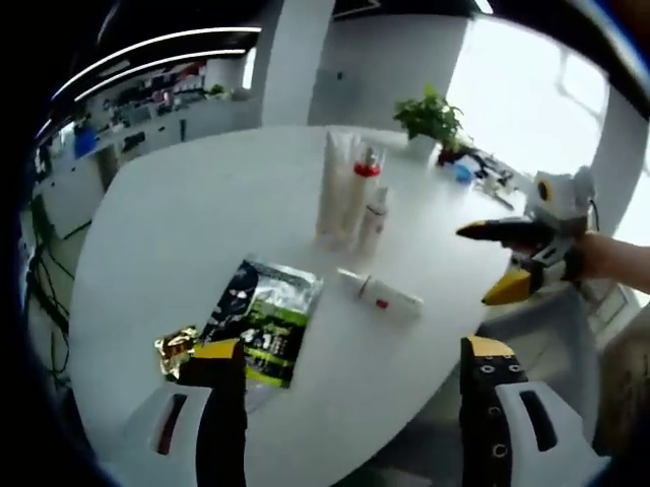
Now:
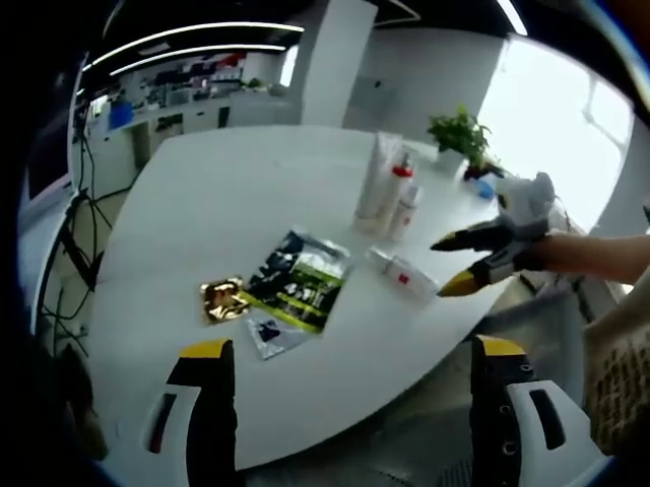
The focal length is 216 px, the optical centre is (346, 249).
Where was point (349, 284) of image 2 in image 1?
[317, 318]
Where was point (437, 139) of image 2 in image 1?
[405, 125]
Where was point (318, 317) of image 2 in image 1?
[282, 367]
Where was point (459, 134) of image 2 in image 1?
[429, 117]
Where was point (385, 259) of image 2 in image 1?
[358, 280]
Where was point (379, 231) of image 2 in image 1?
[347, 247]
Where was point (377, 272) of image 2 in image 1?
[349, 298]
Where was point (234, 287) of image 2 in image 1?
[188, 340]
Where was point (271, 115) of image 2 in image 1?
[229, 121]
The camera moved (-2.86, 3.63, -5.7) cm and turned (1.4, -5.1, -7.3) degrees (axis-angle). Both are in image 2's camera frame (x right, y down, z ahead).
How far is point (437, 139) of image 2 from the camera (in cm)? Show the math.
Same point in image 1: (405, 125)
Lens distortion: too large to triangulate
Depth ≈ 91.9 cm
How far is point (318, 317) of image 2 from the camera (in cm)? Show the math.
Same point in image 1: (282, 367)
Lens distortion: too large to triangulate
Depth ≈ 25.1 cm
